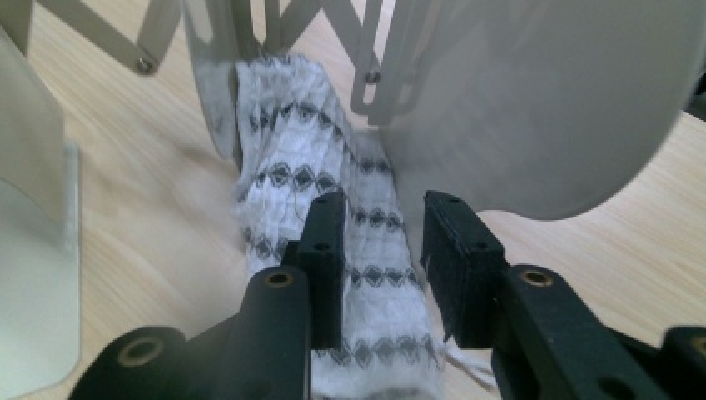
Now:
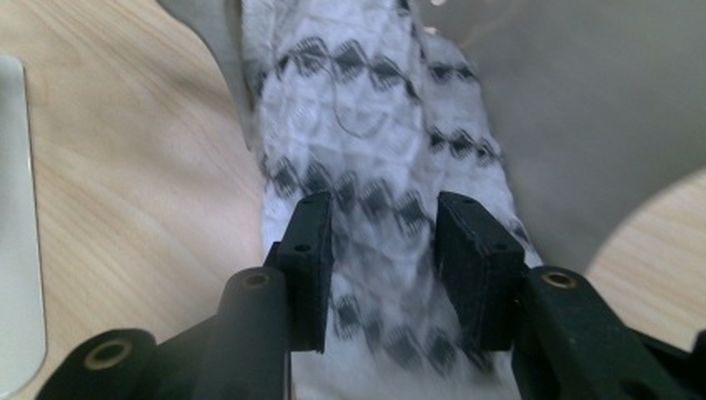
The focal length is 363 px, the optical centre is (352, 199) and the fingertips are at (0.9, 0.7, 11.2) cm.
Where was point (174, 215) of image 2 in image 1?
[174, 269]
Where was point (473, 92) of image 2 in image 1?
[387, 181]
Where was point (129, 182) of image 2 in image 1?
[144, 241]
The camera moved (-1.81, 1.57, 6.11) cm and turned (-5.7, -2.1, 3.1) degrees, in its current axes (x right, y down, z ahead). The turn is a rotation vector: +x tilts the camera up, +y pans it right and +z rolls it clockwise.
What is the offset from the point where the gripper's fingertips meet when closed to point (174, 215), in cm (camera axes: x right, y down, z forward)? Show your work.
Match in image 1: (174, 269)
Lens distortion: small
With the camera's turn undone = (174, 269) rotated by (5.7, 2.1, -3.1) degrees = (196, 240)
Disparity in y = 240 - 215 = 25 px
Pixels from centre = 240 - 199 = 41 px
Depth = (focal length × move down - pixels from centre × move ahead) / disparity = (363 × 1.57 - 41 × 6.11) / 25 = (569.91 - 250.51) / 25 = 319.4 / 25 = 12.8 cm
Right of the camera = (x - centre x) × depth / focal length = (174 - 352) × 12.8 / 363 = -6.3 cm
Down from the camera = (y - centre y) × depth / focal length = (215 - 199) × 12.8 / 363 = 0.6 cm
Offset = (right, down, depth) - fingertips = (-6.3, 0.6, 12.8) - (0.9, 0.7, 11.2) = (-7.2, -0.1, 1.6) cm
Is that point where the fingertips would close? no
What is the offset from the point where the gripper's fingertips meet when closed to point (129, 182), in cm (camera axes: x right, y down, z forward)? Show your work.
Match in image 1: (144, 241)
Lens distortion: small
With the camera's turn undone = (144, 241) rotated by (5.7, 2.1, -3.1) degrees = (164, 215)
Disparity in x = 164 - 129 = 35 px
Pixels from centre = 164 - 352 = -188 px
Depth = (focal length × move right - pixels from centre × move ahead) / disparity = (363 × (-1.81) - (-188) × 6.11) / 35 = (-657.03 - (-1148.68)) / 35 = 491.65 / 35 = 14.0 cm
Right of the camera = (x - centre x) × depth / focal length = (129 - 352) × 14.0 / 363 = -8.6 cm
Down from the camera = (y - centre y) × depth / focal length = (182 - 199) × 14.0 / 363 = -0.7 cm
Offset = (right, down, depth) - fingertips = (-8.6, -0.7, 14.0) - (0.9, 0.7, 11.2) = (-9.5, -1.4, 2.8) cm
Is that point where the fingertips would close? no
